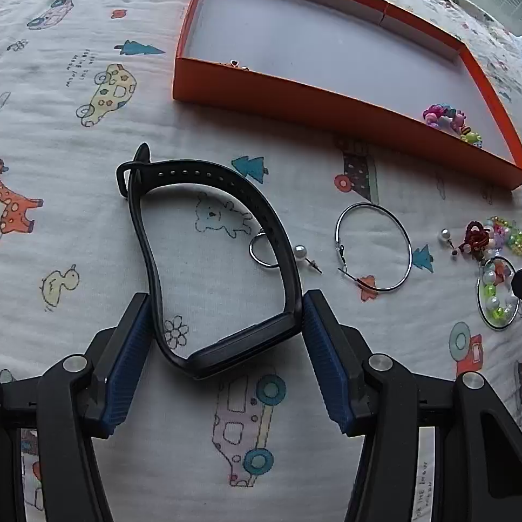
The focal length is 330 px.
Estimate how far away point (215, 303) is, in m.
0.13
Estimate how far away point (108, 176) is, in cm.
14.8
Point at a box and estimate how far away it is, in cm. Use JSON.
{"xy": [324, 54], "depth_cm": 23.0}
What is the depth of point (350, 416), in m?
0.06
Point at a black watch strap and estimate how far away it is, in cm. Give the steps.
Pixel: (147, 176)
Edges: (146, 267), (286, 233)
Size in the image = √((286 − 146)² + (267 − 233)²) = 144 px
True size ≈ 6.0 cm
Distance from the camera = focal length × true size / size in the image = 330 × 6.0 / 144 = 13.8 cm
